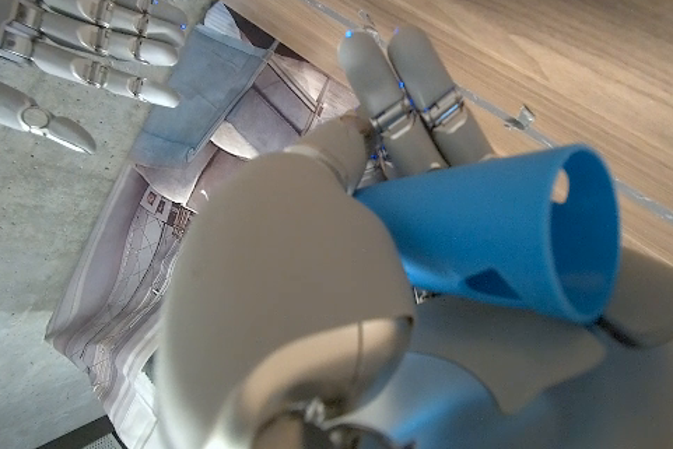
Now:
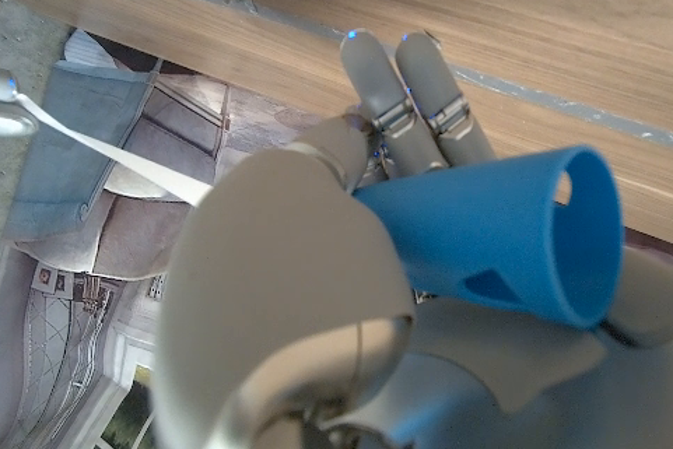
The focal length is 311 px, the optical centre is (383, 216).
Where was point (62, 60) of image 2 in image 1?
[201, 24]
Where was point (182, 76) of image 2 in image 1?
[292, 59]
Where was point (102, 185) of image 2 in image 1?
[209, 137]
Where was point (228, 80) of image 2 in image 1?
[330, 73]
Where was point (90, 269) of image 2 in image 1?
[184, 202]
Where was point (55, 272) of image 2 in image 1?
[159, 197]
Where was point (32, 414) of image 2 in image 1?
[118, 303]
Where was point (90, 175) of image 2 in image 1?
[201, 125]
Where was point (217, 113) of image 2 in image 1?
[313, 100]
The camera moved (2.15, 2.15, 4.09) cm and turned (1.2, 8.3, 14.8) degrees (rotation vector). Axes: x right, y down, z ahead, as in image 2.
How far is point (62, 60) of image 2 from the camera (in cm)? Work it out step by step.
In image 1: (201, 24)
Lens distortion: small, but non-square pixels can throw off triangulation
Depth by eye ≈ 63.3 cm
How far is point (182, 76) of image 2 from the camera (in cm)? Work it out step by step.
In image 1: (292, 59)
Lens distortion: small, but non-square pixels can throw off triangulation
Depth by eye ≈ 58.0 cm
